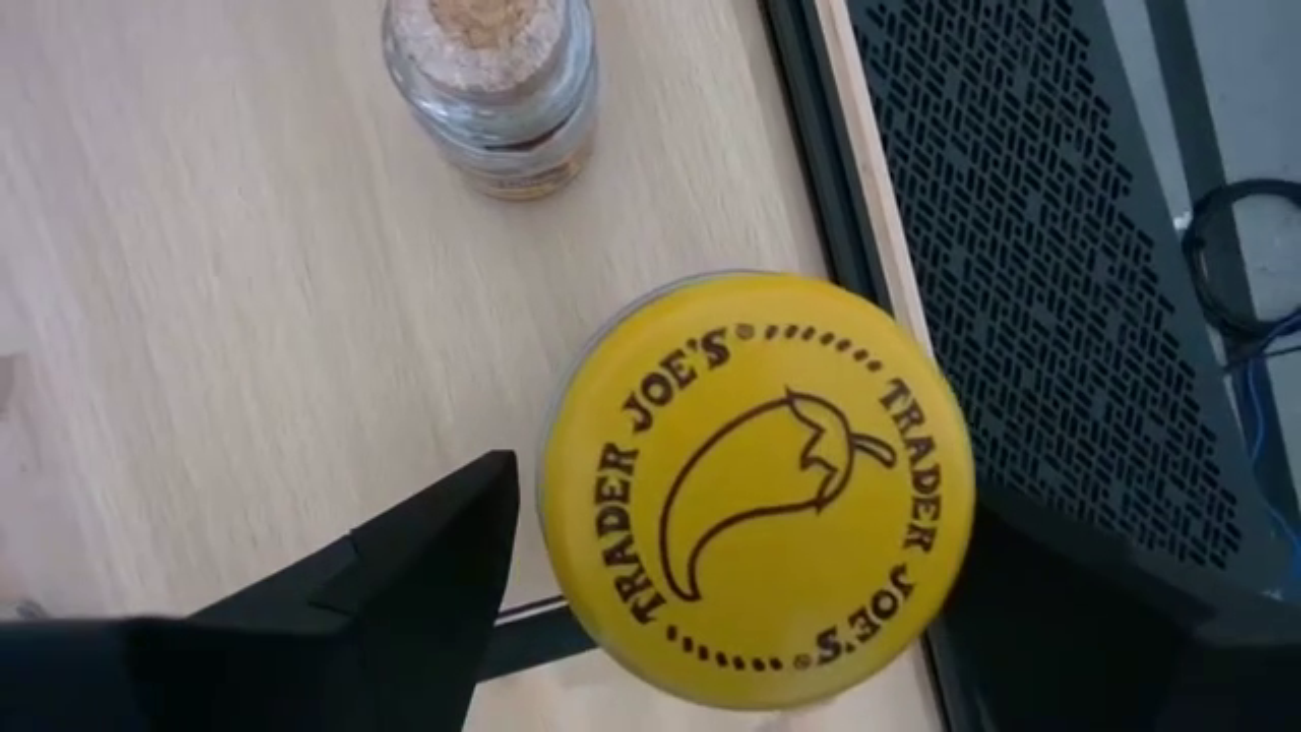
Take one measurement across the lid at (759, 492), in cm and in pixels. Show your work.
Real size ~ 4.7 cm
Edge pixels: (541, 492), (972, 492)
Apparent size = 972 - 541 = 431 px
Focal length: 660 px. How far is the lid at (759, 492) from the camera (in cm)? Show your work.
Depth = focal length * real size / apparent size = 660 * 4.7 / 431 = 7.2 cm
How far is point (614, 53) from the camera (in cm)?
17.3
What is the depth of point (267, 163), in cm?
16.7
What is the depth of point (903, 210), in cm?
48.2
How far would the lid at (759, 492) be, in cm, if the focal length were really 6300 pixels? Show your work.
Depth = focal length * real size / apparent size = 6300 * 4.7 / 431 = 68.7 cm
